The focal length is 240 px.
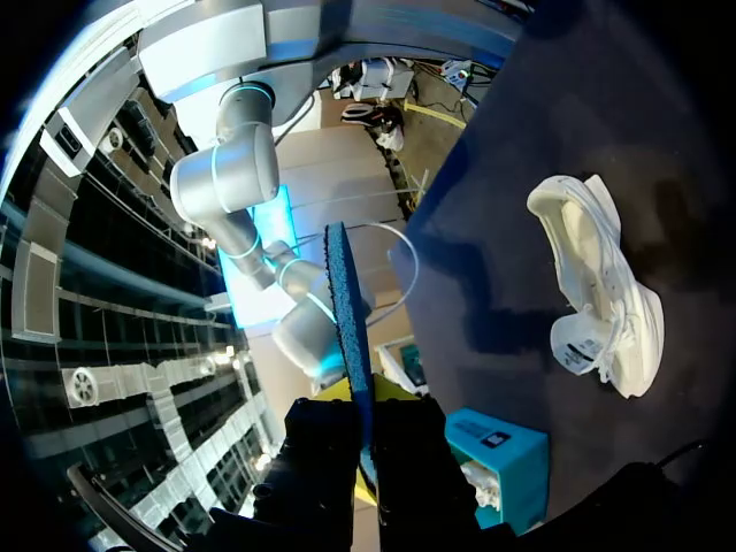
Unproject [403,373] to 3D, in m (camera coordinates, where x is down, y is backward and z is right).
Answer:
(0.659, -1.653, 0.266)

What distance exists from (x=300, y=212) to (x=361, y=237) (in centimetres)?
63.7

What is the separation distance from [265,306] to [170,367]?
354.8 cm

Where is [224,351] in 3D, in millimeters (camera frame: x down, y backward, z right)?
(1786, -5303, -3618)

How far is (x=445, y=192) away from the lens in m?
0.549

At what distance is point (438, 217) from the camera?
61.2 centimetres

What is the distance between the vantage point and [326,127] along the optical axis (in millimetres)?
2536

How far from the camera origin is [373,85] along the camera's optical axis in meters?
1.582

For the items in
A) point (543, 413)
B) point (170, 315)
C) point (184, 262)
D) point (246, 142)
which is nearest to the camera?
point (246, 142)

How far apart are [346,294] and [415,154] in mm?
2306

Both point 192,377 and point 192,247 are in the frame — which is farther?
point 192,247

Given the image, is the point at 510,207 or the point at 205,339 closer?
the point at 510,207

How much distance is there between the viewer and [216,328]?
17.258ft

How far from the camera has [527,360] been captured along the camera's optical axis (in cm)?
38.4

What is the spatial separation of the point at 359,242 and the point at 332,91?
163.8 cm

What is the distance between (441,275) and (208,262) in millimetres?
6318

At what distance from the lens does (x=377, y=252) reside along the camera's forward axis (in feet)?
7.616

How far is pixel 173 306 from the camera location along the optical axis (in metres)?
3.948

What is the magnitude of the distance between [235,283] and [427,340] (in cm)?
151.0

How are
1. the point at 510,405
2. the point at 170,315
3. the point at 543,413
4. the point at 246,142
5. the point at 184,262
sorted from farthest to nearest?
1. the point at 184,262
2. the point at 170,315
3. the point at 510,405
4. the point at 543,413
5. the point at 246,142

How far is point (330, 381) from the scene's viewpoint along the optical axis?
0.318 m

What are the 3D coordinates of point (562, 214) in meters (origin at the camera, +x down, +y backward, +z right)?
(-0.084, -0.223, 0.248)

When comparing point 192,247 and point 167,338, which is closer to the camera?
point 167,338
